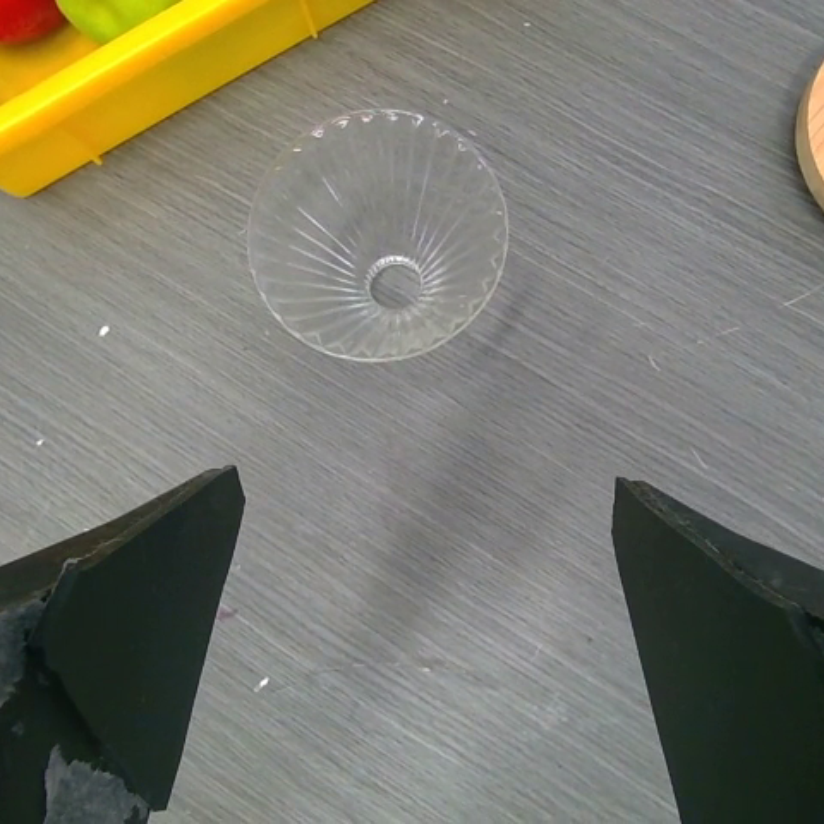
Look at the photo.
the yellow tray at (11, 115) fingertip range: 0.258 metres
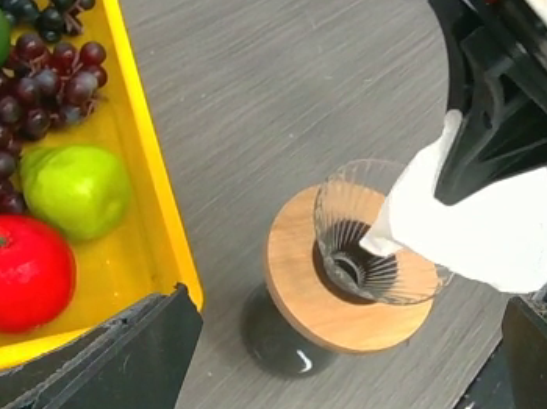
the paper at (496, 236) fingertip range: 0.195 metres
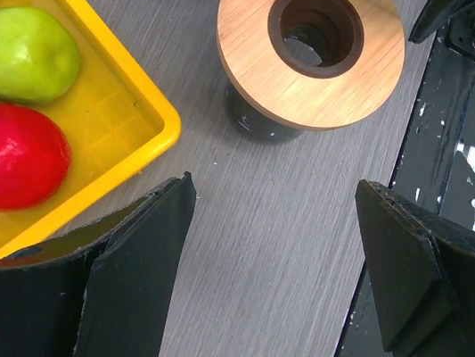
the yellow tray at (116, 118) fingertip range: 0.217 metres
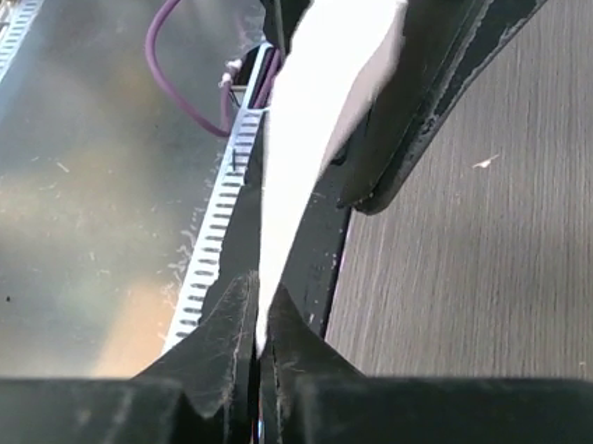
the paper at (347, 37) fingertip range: 0.069 metres
